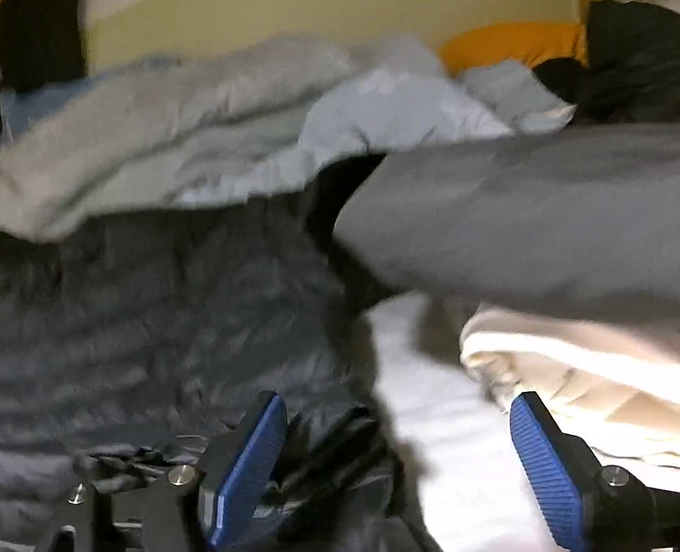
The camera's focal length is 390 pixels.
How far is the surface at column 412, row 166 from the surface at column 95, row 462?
24.4 centimeters

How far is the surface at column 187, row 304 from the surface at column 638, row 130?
34.1 centimeters

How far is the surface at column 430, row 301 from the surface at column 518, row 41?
74.9 centimeters

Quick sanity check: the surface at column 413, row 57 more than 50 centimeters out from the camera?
yep

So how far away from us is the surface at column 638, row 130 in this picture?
16.1 centimeters

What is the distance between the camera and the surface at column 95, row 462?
17.6 centimeters

